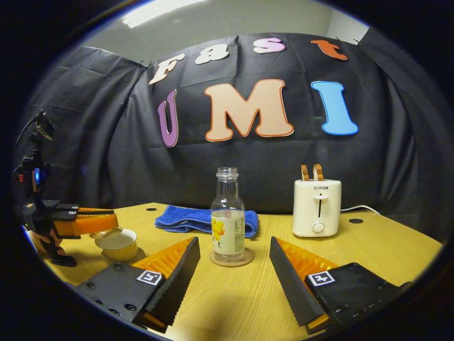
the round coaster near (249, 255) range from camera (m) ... 0.273
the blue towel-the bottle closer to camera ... bottle
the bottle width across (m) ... 0.055
